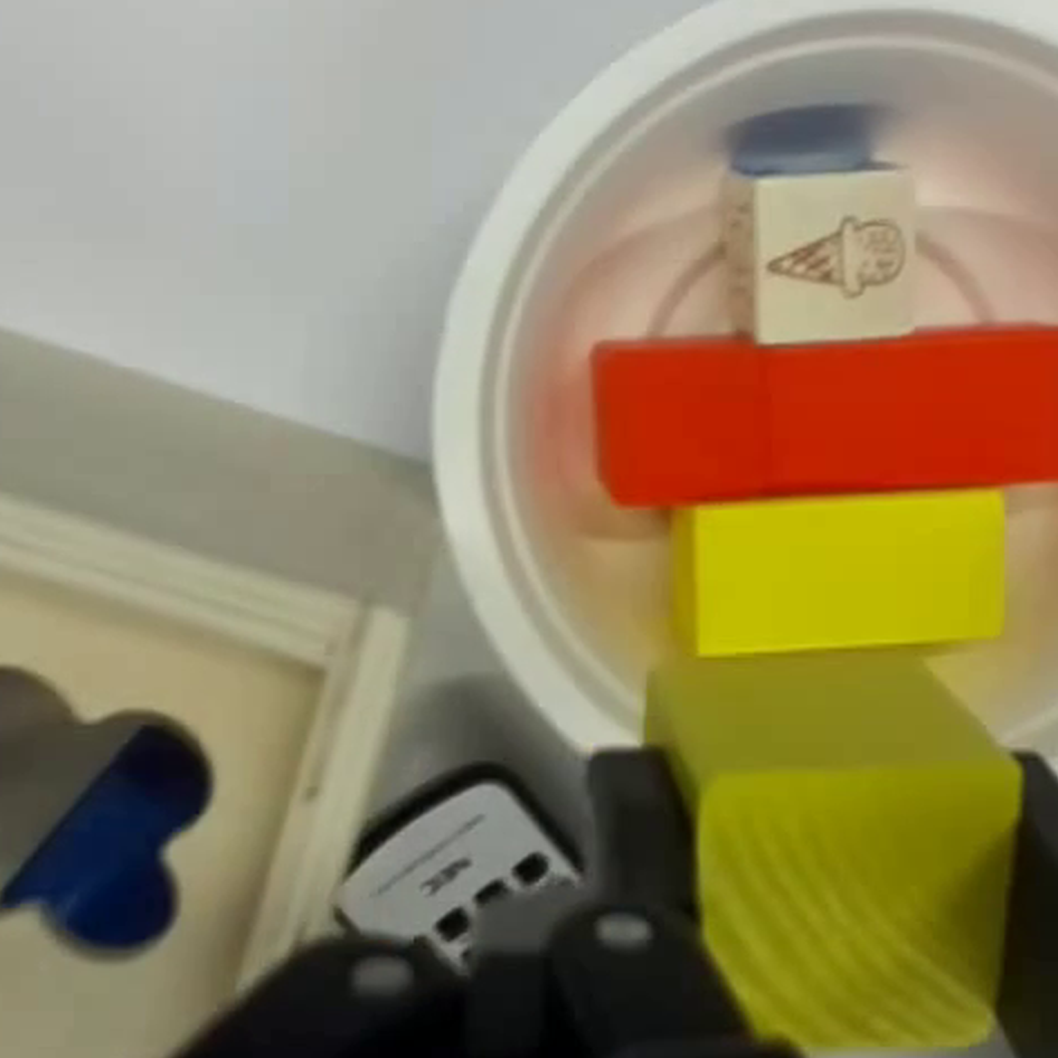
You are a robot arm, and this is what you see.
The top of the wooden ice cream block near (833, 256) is forty-one millimetres above the table.
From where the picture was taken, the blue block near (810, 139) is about three hundred eleven millimetres away.
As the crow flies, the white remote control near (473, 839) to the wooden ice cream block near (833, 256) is one hundred thirty-six millimetres.
